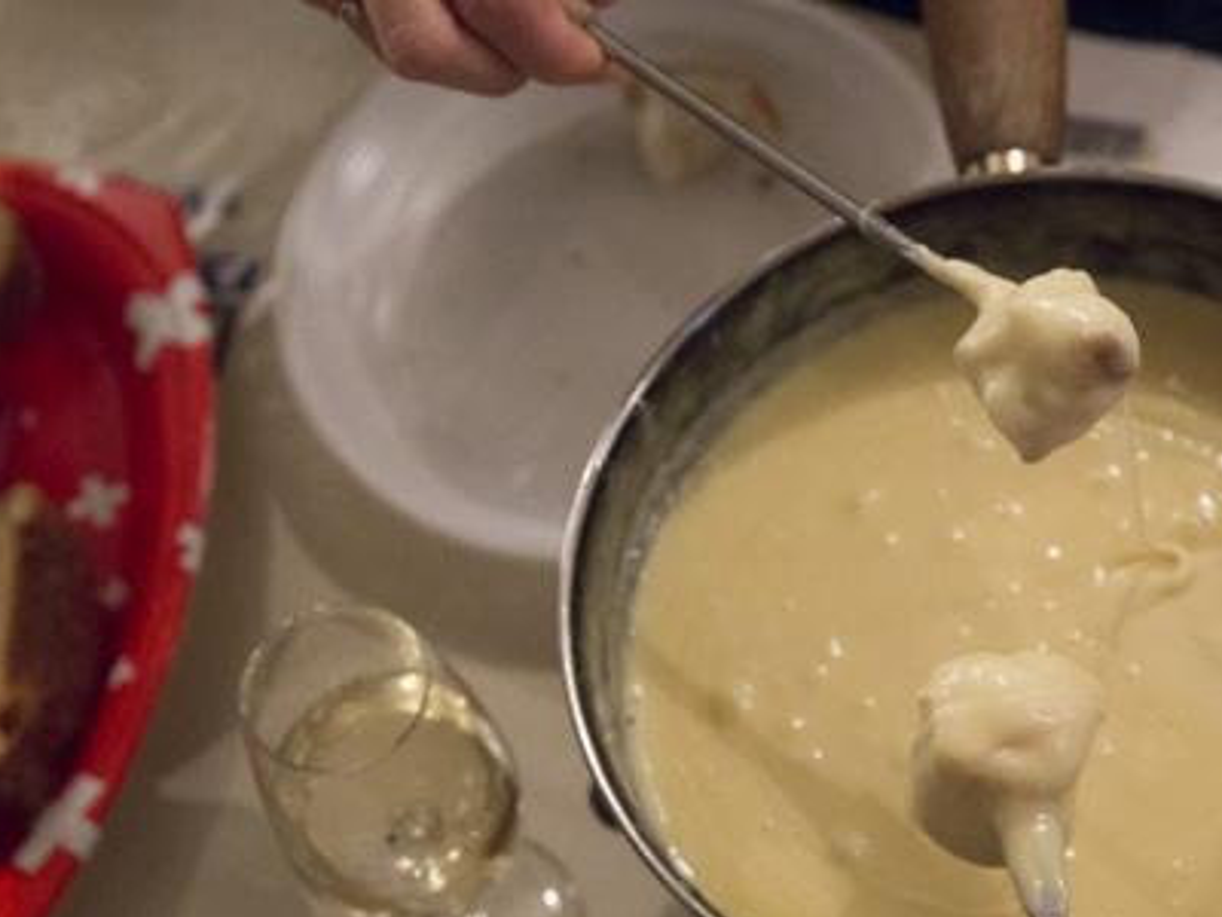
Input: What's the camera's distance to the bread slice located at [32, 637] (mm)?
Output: 901 mm.
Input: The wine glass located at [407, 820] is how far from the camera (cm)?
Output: 83.4 cm.
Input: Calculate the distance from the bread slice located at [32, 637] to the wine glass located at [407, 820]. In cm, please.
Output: 13.8 cm.
